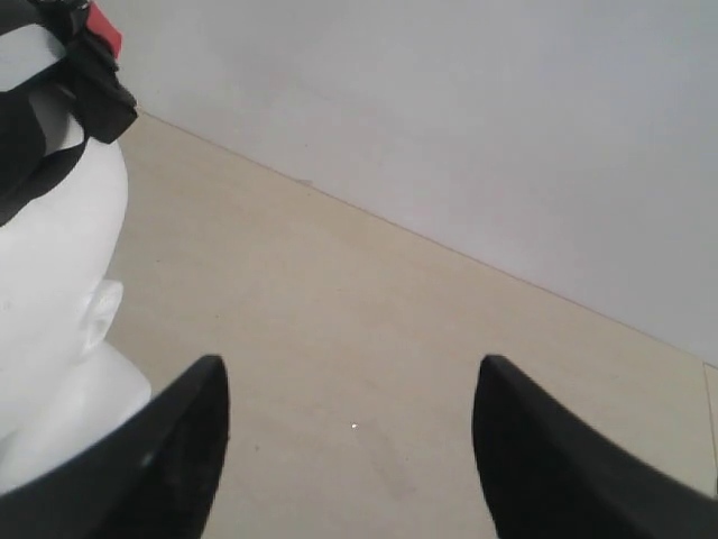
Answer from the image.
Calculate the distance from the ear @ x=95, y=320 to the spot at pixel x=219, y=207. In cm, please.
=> 43.0 cm.
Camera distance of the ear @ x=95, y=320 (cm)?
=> 29.9 cm.
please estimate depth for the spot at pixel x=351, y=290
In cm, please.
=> 68.4 cm.
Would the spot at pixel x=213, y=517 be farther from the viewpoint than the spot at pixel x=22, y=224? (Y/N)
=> Y.
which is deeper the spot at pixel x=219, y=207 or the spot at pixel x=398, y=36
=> The spot at pixel x=219, y=207.
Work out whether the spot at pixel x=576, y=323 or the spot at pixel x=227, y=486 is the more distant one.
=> The spot at pixel x=576, y=323.
